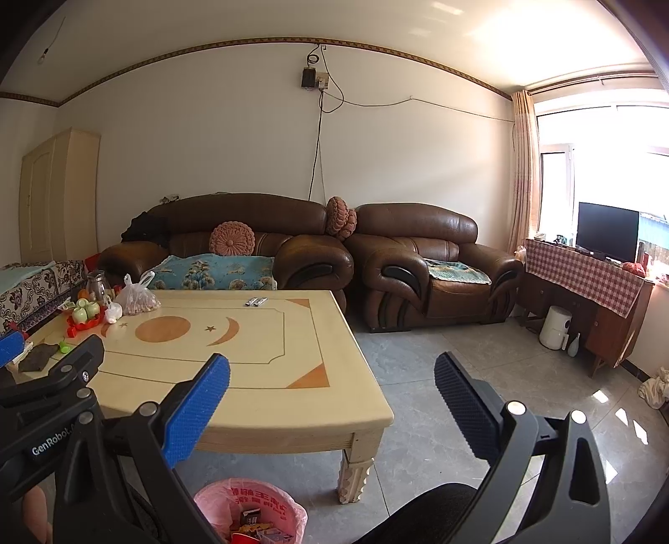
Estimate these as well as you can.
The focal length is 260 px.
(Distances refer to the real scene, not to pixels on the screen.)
The spot at pixel [463, 112] and the spot at pixel [129, 176] are 3.7 metres apart.
The spot at pixel [357, 447] and the spot at pixel [414, 227] are 2.0 metres apart.
The spot at pixel [355, 314] and the spot at pixel [496, 197] are 2.3 metres apart.
By my estimate, the spot at pixel [496, 197] is 2.5 metres from the camera.
Of the spot at pixel [414, 227] and the spot at pixel [355, 314], the one farther from the camera is the spot at pixel [414, 227].
Of the spot at pixel [357, 447] and the spot at pixel [463, 112], the more distant from the viewpoint is the spot at pixel [463, 112].
